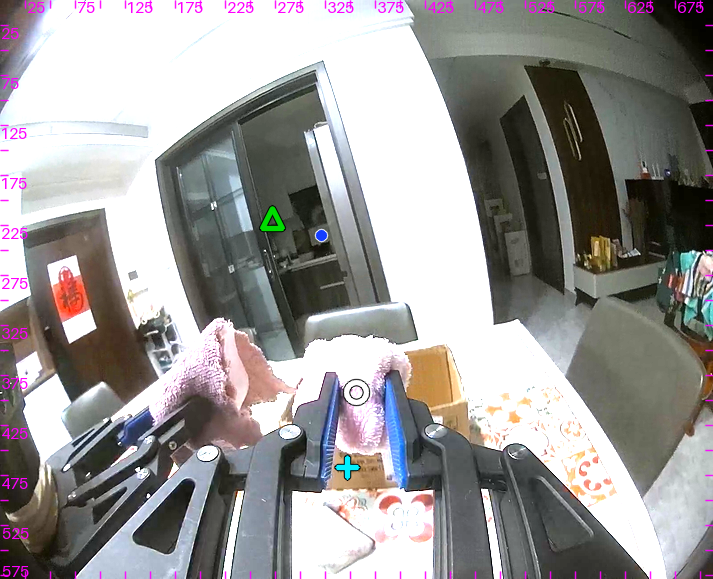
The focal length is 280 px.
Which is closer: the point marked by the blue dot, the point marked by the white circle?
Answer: the point marked by the white circle
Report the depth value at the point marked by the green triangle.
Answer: approximately 372.1 centimetres
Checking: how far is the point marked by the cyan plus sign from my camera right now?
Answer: approximately 32.5 centimetres
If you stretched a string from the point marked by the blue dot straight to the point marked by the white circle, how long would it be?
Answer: approximately 389.7 centimetres
